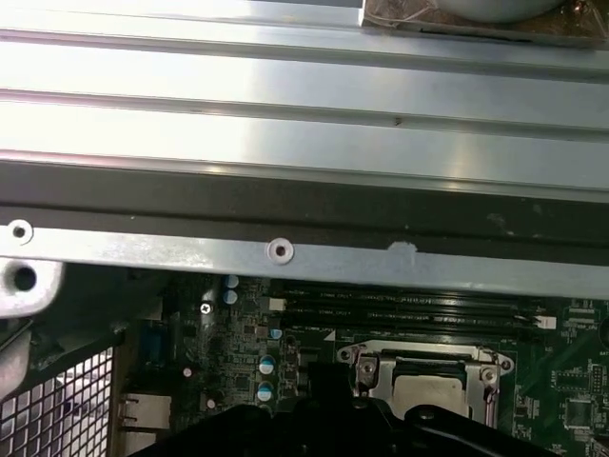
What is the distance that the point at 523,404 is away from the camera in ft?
0.71

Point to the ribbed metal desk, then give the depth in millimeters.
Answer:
(285, 94), 248 millimeters

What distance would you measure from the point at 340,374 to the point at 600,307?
0.595ft

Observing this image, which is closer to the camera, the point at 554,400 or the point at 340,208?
the point at 340,208

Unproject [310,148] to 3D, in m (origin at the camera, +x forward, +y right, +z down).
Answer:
(0.246, 0.005, -0.055)

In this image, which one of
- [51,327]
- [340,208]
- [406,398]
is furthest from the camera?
[406,398]

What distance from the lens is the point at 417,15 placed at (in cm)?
24.1

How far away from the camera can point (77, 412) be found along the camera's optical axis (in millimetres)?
153

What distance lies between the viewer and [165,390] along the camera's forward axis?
0.19 m

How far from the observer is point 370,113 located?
24.9 cm

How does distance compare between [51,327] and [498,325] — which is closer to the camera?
[51,327]

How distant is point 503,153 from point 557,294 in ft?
0.67

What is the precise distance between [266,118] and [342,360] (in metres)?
0.16

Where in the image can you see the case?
(279,251)

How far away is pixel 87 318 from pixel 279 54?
204mm

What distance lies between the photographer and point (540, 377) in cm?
21.9

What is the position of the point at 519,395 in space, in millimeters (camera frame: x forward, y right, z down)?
(218, 127, 95)

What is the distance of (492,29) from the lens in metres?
0.24

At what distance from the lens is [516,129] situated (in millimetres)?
249
